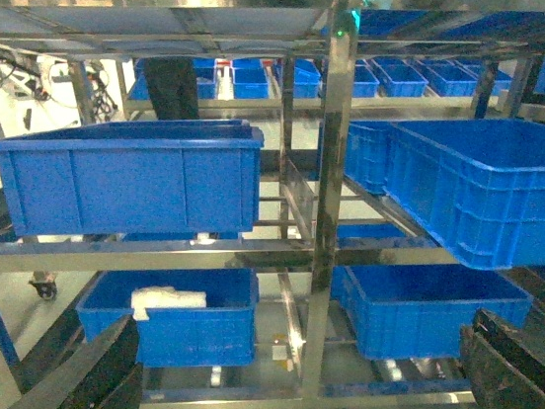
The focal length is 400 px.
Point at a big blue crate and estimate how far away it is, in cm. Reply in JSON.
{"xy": [118, 177], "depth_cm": 69.5}
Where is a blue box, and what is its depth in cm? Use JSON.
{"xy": [490, 185], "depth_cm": 55.9}
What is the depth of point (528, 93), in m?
1.262
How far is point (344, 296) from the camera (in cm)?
121.8
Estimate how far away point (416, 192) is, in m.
0.813
